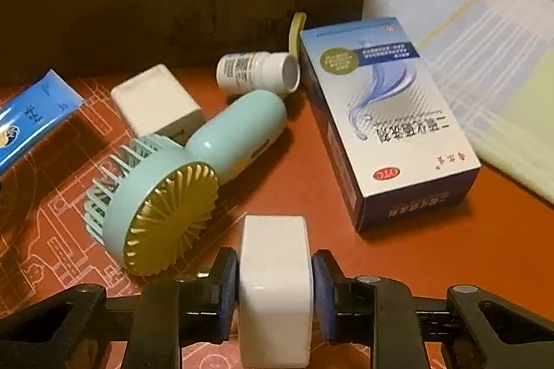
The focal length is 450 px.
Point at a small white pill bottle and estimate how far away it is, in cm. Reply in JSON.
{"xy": [258, 73], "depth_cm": 26.1}
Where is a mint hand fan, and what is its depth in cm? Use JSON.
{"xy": [181, 182], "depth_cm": 18.7}
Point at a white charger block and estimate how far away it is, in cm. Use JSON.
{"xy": [274, 295], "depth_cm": 11.7}
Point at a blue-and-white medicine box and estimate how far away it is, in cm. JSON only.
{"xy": [385, 123], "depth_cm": 22.1}
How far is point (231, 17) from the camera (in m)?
0.27
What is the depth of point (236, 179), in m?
0.25
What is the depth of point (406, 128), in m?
0.22
